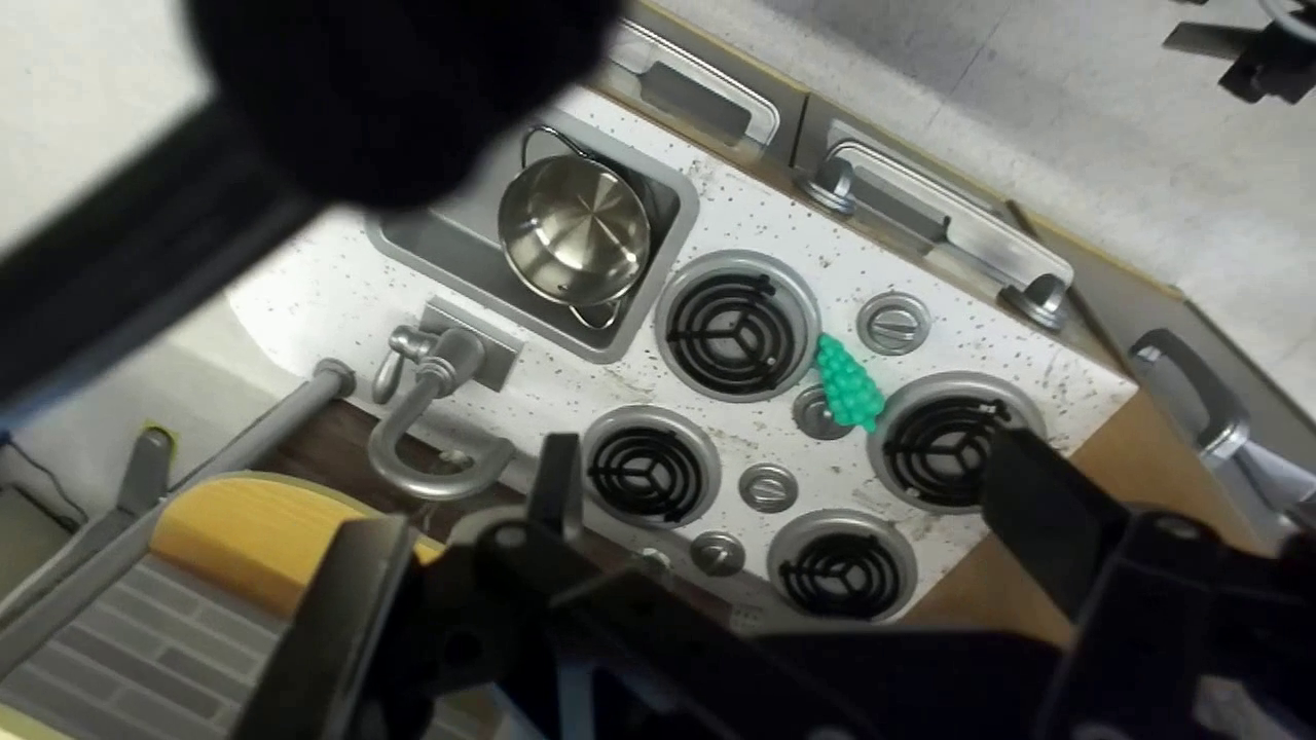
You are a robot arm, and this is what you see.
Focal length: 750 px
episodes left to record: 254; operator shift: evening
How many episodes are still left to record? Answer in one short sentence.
There are 254 episodes left to record.
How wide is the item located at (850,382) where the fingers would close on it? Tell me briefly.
Around 0.039 m, I'd say.
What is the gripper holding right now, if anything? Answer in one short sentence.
The gripper doesn't appear to be holding anything.
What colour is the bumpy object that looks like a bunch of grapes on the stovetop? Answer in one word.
Green
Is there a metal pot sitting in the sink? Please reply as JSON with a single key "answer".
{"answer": "yes"}
